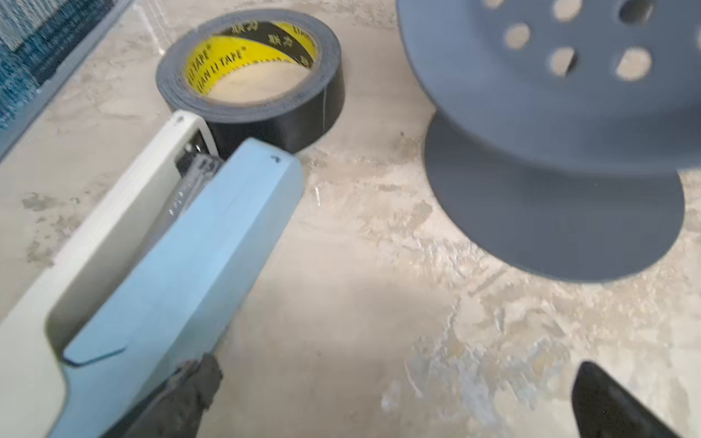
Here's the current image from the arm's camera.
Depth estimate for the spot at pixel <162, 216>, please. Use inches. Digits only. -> 6.7
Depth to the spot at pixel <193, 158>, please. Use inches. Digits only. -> 7.3
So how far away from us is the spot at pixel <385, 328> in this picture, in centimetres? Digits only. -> 16.7
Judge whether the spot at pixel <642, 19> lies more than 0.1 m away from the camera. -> No
